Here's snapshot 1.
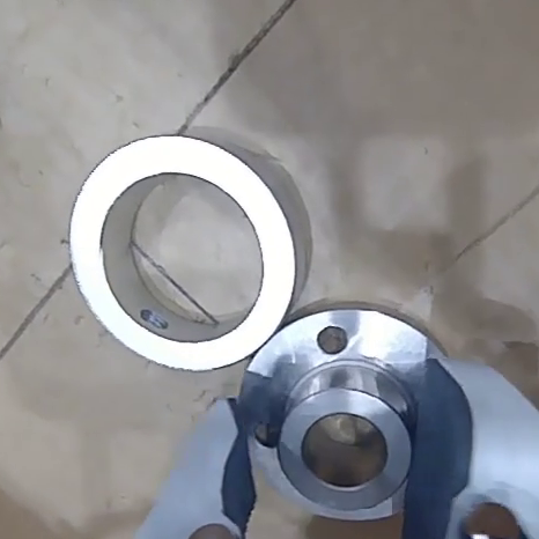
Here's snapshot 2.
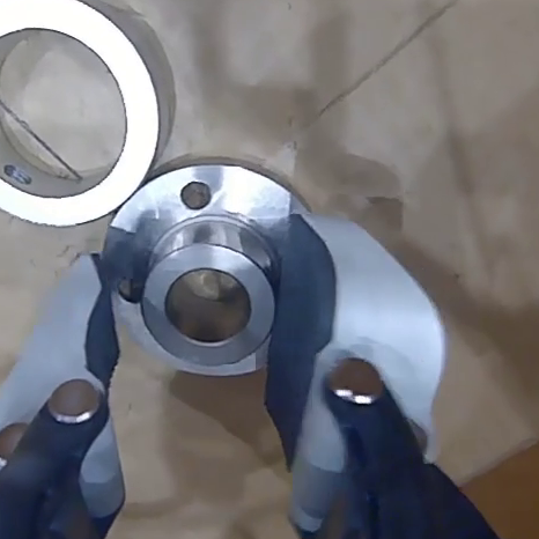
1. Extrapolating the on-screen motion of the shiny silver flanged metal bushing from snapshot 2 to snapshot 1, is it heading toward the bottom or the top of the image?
The bottom
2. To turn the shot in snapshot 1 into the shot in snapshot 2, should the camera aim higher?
No
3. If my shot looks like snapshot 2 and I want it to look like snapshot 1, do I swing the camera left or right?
Left
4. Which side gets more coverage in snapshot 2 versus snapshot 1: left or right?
Right
